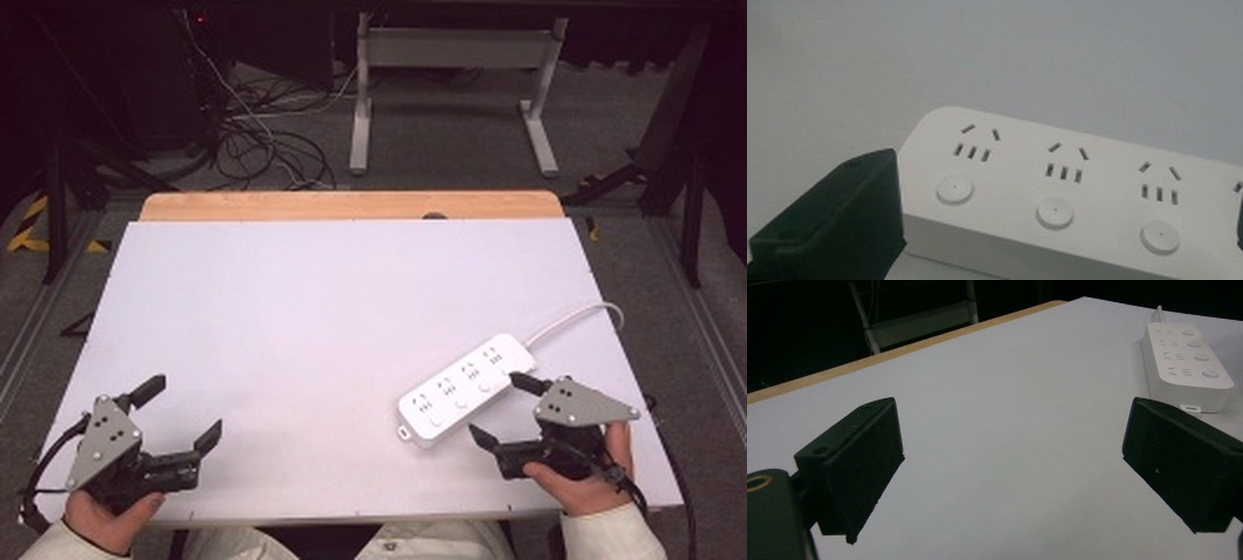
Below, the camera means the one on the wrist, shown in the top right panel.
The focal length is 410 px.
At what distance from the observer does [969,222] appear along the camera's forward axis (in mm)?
157

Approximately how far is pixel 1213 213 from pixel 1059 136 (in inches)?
2.93

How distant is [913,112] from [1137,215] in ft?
0.478

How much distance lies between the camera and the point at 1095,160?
0.182 m

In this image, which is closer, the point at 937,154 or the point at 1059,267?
the point at 1059,267

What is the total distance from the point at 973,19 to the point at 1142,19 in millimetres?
142

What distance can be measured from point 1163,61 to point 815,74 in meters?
0.243

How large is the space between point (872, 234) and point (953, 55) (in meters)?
0.226

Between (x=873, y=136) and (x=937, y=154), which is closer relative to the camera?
(x=937, y=154)

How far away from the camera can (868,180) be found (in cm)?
8.0

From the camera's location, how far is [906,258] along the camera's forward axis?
0.180 meters

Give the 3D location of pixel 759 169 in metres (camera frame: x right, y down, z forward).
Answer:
(-0.118, 0.015, 0.213)

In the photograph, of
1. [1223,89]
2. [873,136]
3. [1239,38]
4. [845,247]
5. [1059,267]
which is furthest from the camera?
[1239,38]

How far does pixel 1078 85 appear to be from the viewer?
272 millimetres

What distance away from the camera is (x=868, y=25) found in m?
0.319

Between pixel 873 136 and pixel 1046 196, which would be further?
pixel 873 136

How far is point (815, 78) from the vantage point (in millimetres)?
270

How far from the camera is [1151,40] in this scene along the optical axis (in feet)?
1.037

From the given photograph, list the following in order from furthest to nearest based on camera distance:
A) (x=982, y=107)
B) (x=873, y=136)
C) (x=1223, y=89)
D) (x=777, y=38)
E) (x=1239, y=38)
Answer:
1. (x=1239, y=38)
2. (x=777, y=38)
3. (x=1223, y=89)
4. (x=982, y=107)
5. (x=873, y=136)

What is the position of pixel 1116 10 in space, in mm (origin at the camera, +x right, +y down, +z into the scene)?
(106, -113, 348)

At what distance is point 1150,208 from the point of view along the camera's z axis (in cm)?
16.4

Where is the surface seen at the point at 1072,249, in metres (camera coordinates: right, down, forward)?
(0.029, 0.041, 0.150)
